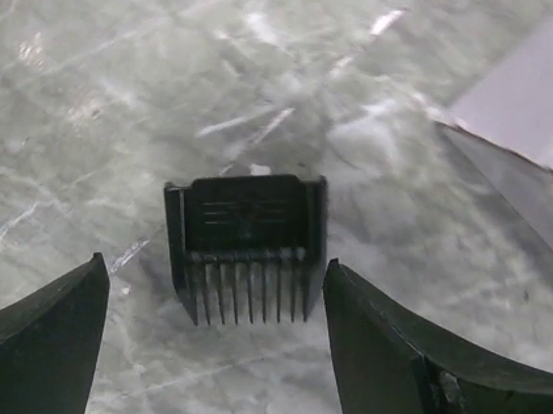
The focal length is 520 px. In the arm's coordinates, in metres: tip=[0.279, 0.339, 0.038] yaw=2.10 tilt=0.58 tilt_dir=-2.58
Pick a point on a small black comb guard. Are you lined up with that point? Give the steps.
Small black comb guard: at (246, 235)
Spot straight below the gripper: (216, 259)
Offset right in the image ~ 0.010 m
Offset up in the image ~ 0.008 m
Image right, in the arm's axes = (cos(yaw), sin(yaw)) = (cos(2.10), sin(2.10)) = (-0.505, 0.863)
Image up, in the arm's axes = (-sin(yaw), cos(yaw)) = (-0.863, -0.505)
Move = offset right * image right + offset up * image up = 0.010 * (-0.505, 0.863) + 0.008 * (-0.863, -0.505) = (-0.012, 0.005) m
New position = tip + move = (0.279, 0.339) + (-0.012, 0.005) = (0.267, 0.344) m
Length of the move = sqrt((-0.012)**2 + 0.005**2) = 0.013 m
Lined up (within 0.02 m)? 0.013 < 0.02, so yes
